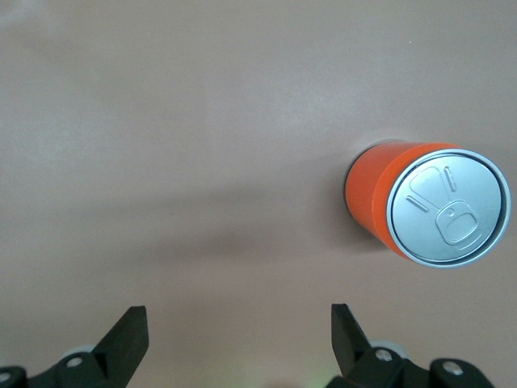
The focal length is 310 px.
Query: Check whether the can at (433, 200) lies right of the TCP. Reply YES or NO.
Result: YES
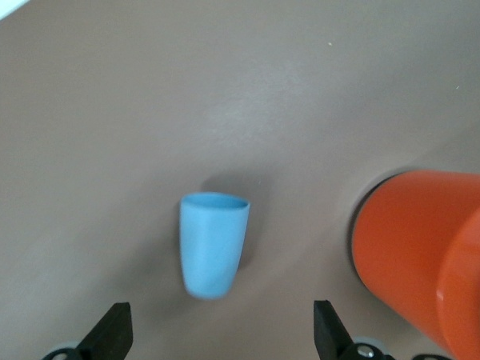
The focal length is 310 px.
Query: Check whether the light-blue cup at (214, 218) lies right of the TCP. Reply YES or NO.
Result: NO
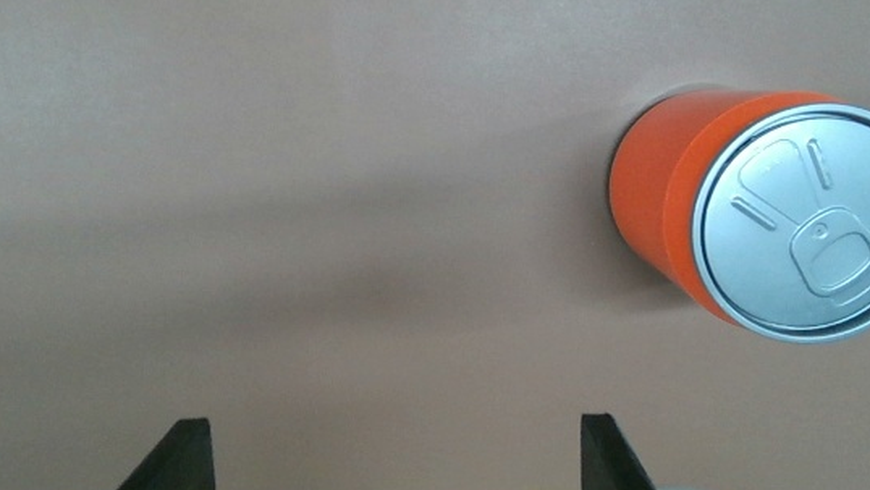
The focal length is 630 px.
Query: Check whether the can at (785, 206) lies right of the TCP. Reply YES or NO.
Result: YES
